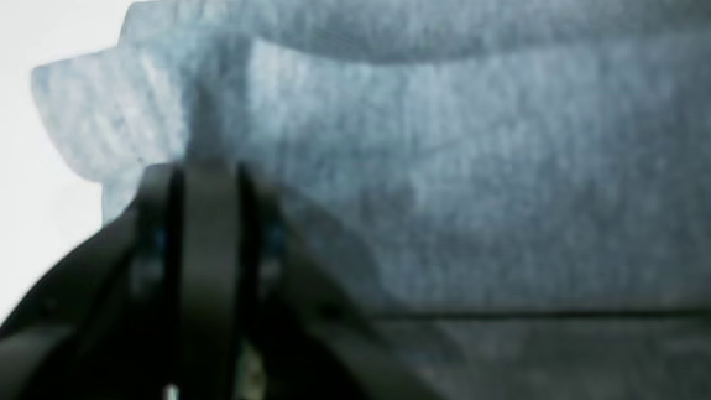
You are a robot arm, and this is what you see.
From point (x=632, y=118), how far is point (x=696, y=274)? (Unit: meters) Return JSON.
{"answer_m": 0.036}
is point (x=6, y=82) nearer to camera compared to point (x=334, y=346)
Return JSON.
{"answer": false}
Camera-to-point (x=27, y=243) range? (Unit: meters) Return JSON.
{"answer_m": 0.184}
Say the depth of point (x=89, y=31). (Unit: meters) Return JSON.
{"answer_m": 0.183}
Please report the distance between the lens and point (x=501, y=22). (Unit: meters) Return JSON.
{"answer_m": 0.161}
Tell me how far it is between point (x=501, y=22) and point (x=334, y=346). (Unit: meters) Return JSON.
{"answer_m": 0.103}
